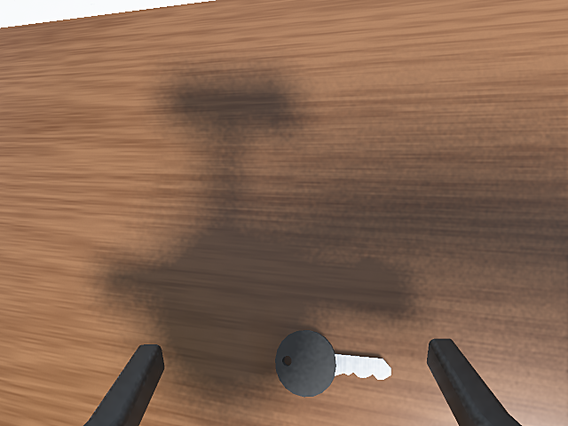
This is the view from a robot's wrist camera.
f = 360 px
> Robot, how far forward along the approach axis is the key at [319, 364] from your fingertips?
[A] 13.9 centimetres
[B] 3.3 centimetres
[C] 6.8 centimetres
B
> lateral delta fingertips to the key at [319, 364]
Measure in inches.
Right 0.4 inches.
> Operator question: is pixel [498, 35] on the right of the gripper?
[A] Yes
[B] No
A
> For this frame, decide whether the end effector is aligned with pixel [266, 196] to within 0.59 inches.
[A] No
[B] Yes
A
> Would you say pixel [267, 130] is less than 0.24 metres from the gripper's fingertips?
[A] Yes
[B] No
A
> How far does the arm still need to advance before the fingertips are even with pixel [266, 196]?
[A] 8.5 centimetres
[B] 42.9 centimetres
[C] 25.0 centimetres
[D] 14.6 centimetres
A
